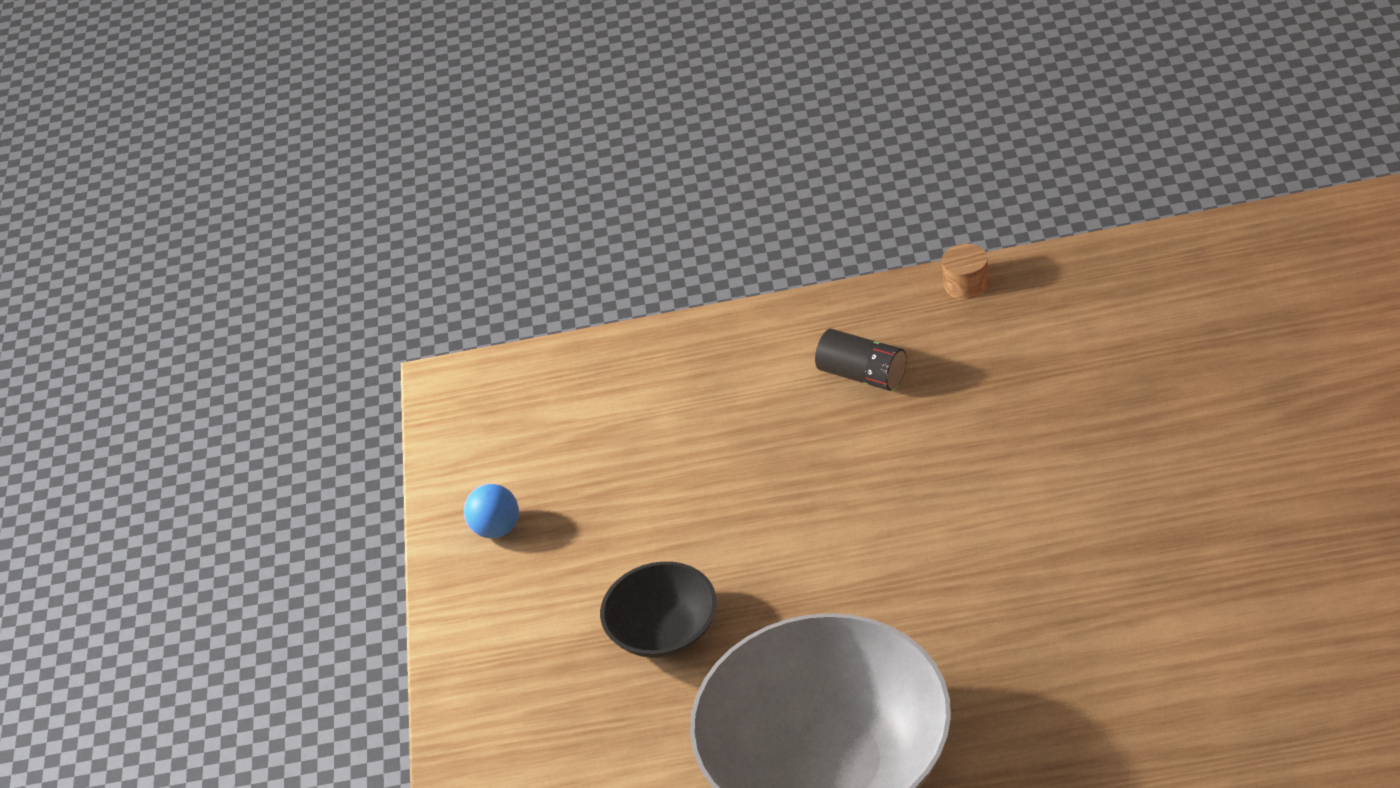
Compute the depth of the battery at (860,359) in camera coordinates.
~170cm

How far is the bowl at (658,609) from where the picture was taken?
~159cm

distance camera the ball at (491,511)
~164cm

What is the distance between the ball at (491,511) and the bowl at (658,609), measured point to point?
~15cm

